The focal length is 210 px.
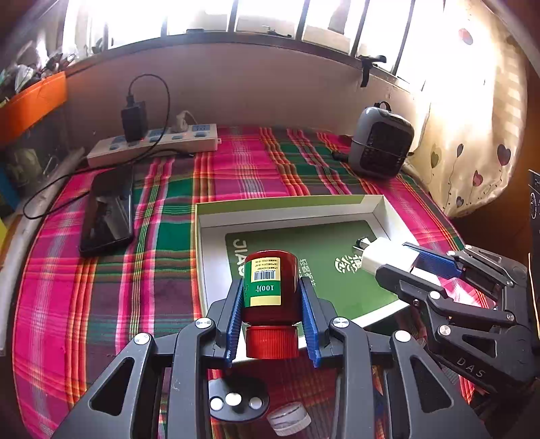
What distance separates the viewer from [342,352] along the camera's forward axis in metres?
0.066

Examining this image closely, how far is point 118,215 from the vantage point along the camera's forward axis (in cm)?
20.0

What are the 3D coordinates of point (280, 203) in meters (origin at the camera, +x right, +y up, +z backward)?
(0.012, 0.028, -0.221)

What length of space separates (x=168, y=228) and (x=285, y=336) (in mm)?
175

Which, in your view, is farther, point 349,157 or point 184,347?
point 349,157

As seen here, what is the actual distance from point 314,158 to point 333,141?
0.131m

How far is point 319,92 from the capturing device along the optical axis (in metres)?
0.394

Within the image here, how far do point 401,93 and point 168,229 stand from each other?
2.094ft

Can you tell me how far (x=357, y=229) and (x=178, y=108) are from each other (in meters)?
0.413

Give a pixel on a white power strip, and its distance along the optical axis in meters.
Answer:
(168,143), 0.299 meters

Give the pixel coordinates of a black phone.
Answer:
(108,213)

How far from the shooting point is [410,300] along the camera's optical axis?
10.6cm

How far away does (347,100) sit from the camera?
41.4 centimetres

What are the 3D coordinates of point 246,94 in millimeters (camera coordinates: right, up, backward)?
(-50, 287, -373)

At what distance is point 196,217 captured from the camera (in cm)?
18.2

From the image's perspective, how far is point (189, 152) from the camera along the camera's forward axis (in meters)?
0.320

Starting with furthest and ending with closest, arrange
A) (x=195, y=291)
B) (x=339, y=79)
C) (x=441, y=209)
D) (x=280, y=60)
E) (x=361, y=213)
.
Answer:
(x=441, y=209)
(x=339, y=79)
(x=280, y=60)
(x=361, y=213)
(x=195, y=291)

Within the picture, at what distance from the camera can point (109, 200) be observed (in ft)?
0.697

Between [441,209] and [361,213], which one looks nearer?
[361,213]
